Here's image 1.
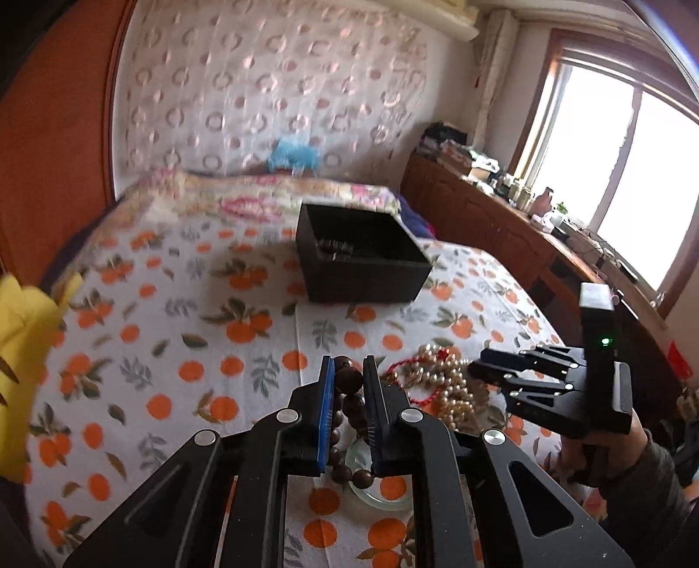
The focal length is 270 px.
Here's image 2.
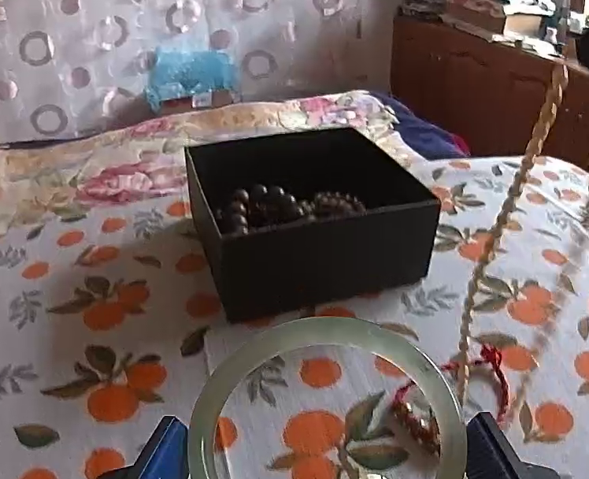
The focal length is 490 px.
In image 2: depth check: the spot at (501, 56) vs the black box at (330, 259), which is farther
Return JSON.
{"answer": "spot at (501, 56)"}
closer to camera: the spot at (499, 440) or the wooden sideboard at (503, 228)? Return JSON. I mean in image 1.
{"answer": "spot at (499, 440)"}
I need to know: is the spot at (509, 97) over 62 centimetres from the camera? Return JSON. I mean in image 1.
{"answer": true}
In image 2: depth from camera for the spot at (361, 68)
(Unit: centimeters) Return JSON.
{"answer_cm": 221.6}
